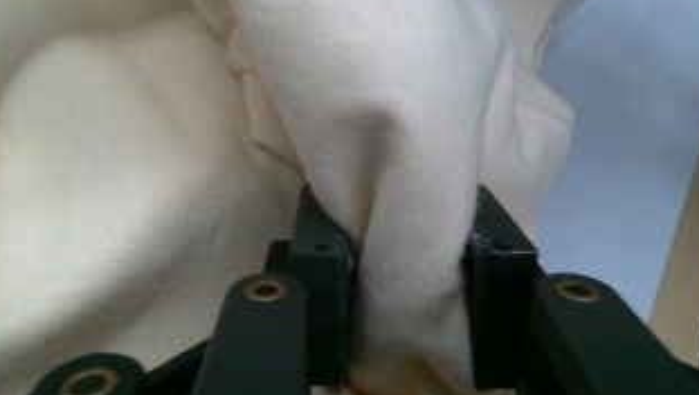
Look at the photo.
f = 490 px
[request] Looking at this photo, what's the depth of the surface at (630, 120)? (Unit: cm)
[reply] Measured from the camera, the surface at (630, 120) is 22.1 cm away.
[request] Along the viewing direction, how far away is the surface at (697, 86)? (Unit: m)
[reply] From the viewpoint of this photo, the surface at (697, 86) is 0.251 m away.
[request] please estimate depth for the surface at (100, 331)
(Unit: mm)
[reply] The estimated depth of the surface at (100, 331) from the camera is 94 mm.
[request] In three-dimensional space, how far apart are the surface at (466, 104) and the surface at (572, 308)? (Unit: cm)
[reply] The straight-line distance between the surface at (466, 104) and the surface at (572, 308) is 3.7 cm.
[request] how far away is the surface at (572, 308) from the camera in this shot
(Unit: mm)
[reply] The estimated depth of the surface at (572, 308) from the camera is 69 mm.
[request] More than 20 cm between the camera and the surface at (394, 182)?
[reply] No
